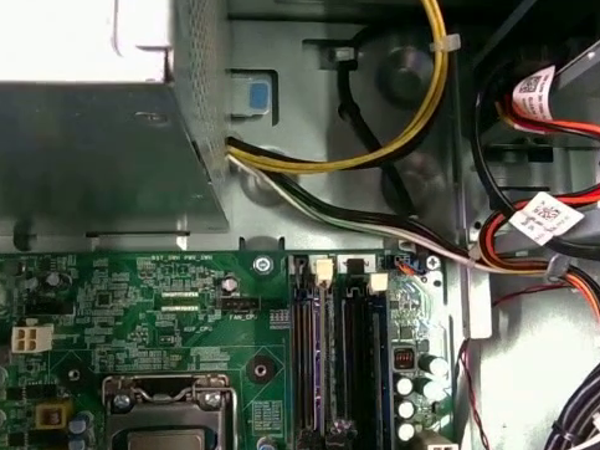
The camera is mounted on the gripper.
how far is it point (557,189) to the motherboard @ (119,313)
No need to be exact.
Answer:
approximately 201 millimeters
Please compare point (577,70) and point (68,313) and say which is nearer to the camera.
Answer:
point (577,70)
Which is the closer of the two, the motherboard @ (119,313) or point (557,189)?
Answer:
the motherboard @ (119,313)
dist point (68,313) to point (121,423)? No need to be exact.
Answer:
approximately 49 millimeters
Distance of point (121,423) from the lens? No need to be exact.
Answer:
approximately 187 millimeters
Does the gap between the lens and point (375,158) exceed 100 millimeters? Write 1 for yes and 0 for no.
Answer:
1
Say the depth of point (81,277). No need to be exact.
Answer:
approximately 200 millimeters
